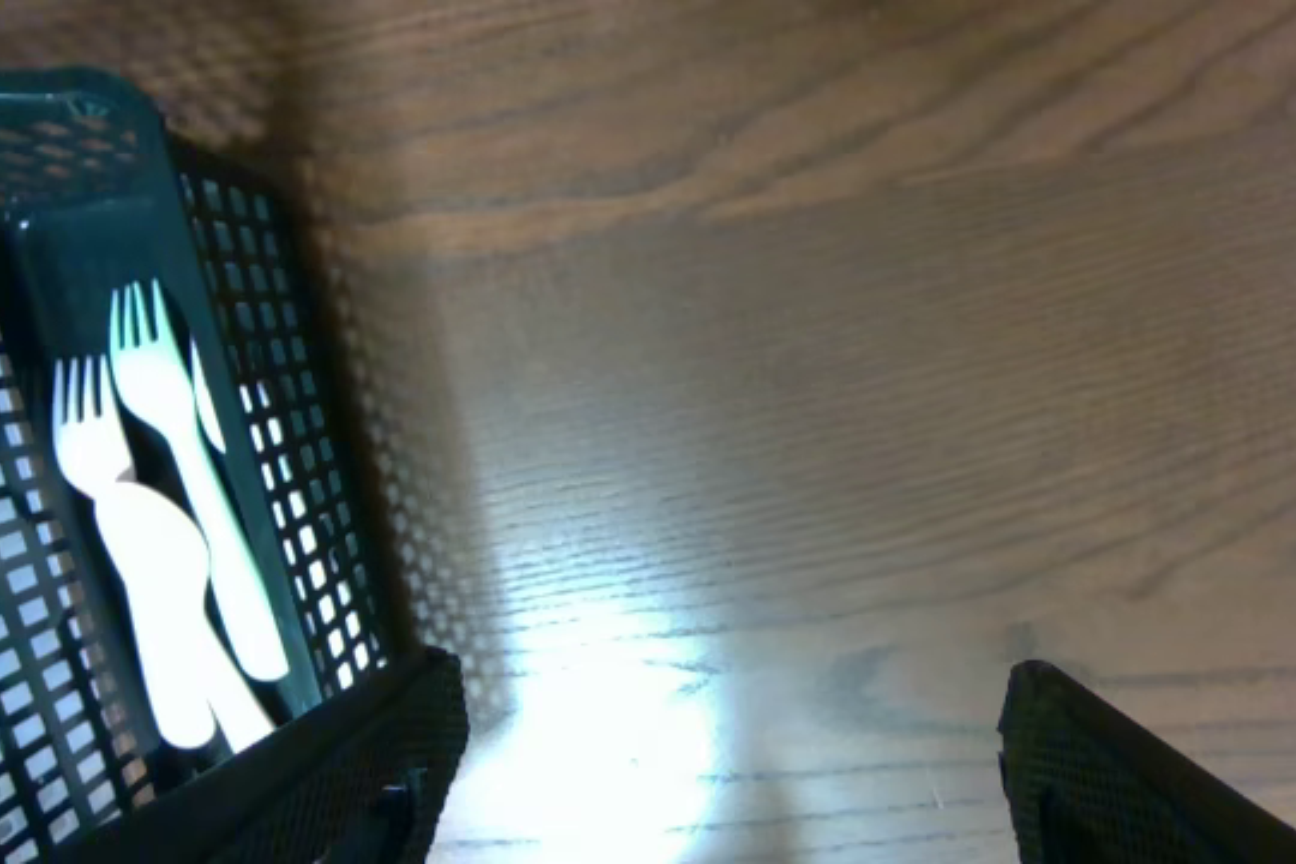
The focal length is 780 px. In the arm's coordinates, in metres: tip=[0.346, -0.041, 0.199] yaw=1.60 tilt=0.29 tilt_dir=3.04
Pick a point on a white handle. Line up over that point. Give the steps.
White handle: pixel (236, 574)
Going straight down, the gripper lands at: (708, 443)
Offset right in the picture ≈ -0.182 m
Offset up in the picture ≈ -0.050 m
Picture right, in the arm's axes = (cos(yaw), sin(yaw)) = (cos(1.60), sin(1.60)) = (-0.029, 1.000)
Picture up, in the arm's axes = (-sin(yaw), cos(yaw)) = (-1.000, -0.029)
Move = offset right * picture right + offset up * picture up = -0.182 * (-0.029, 1.000) + (-0.050) * (-1.000, -0.029) = (0.055, -0.181) m
Target = tip + move = (0.346, -0.041) + (0.055, -0.181) = (0.401, -0.222) m
Distance to move = sqrt(0.055^2 + (-0.181)^2) = 0.189 m
Lined up to begin with (within 0.02 m)? 0.189 >= 0.02, so no
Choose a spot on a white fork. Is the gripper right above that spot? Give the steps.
White fork: pixel (145, 351)
Going straight down, the gripper lands at: (708, 443)
Offset right in the picture ≈ -0.205 m
Offset up in the picture ≈ 0.035 m
Picture right, in the arm's axes = (cos(yaw), sin(yaw)) = (cos(1.60), sin(1.60)) = (-0.029, 1.000)
Picture up, in the arm's axes = (-sin(yaw), cos(yaw)) = (-1.000, -0.029)
Move = offset right * picture right + offset up * picture up = -0.205 * (-0.029, 1.000) + 0.035 * (-1.000, -0.029) = (-0.029, -0.206) m
Target = tip + move = (0.346, -0.041) + (-0.029, -0.206) = (0.317, -0.247) m
Distance to move = sqrt((-0.029)^2 + (-0.206)^2) = 0.208 m
Lined up (within 0.02 m)? 0.208 >= 0.02, so no
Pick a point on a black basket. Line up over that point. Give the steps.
Black basket: pixel (106, 207)
Going straight down, the gripper lands at: (708, 443)
Offset right in the picture ≈ -0.219 m
Offset up in the picture ≈ 0.086 m
Picture right, in the arm's axes = (cos(yaw), sin(yaw)) = (cos(1.60), sin(1.60)) = (-0.029, 1.000)
Picture up, in the arm's axes = (-sin(yaw), cos(yaw)) = (-1.000, -0.029)
Move = offset right * picture right + offset up * picture up = -0.219 * (-0.029, 1.000) + 0.086 * (-1.000, -0.029) = (-0.080, -0.221) m
Target = tip + move = (0.346, -0.041) + (-0.080, -0.221) = (0.266, -0.262) m
Distance to move = sqrt((-0.080)^2 + (-0.221)^2) = 0.235 m
Lined up to begin with (within 0.02 m)? 0.235 >= 0.02, so no
